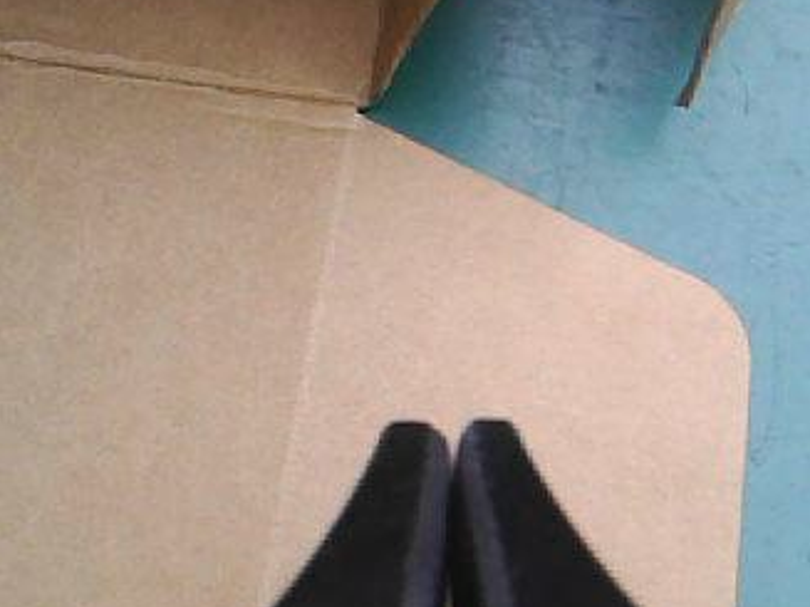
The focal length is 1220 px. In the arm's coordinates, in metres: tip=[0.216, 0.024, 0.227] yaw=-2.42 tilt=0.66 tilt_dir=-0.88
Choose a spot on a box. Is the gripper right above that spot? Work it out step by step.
Box: pixel (50, 288)
Spot straight below the gripper: (412, 534)
Offset right in the image ≈ -0.083 m
Offset up in the image ≈ 0.051 m
Image right, in the arm's axes = (cos(yaw), sin(yaw)) = (cos(-2.42), sin(-2.42)) = (-0.751, -0.661)
Image up, in the arm's axes = (-sin(yaw), cos(yaw)) = (0.661, -0.751)
Move = offset right × image right + offset up × image up = -0.083 × (-0.751, -0.661) + 0.051 × (0.661, -0.751) = (0.096, 0.017) m
Target = tip + move = (0.216, 0.024) + (0.096, 0.017) = (0.312, 0.041) m
Distance to move = √(0.096² + 0.017²) = 0.097 m
Lined up (within 0.02 m)? 0.097 ≥ 0.02, so no
